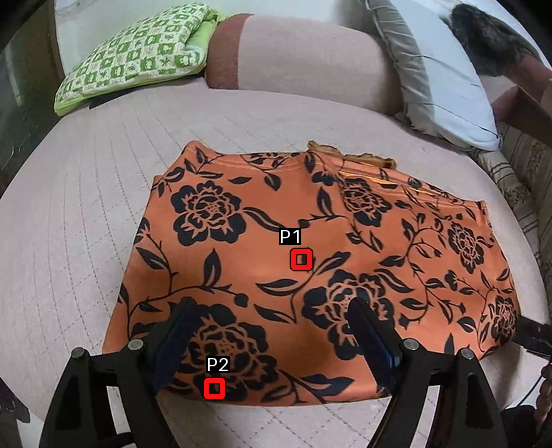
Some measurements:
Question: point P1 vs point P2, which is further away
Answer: point P1

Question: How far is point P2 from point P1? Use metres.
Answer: 0.123

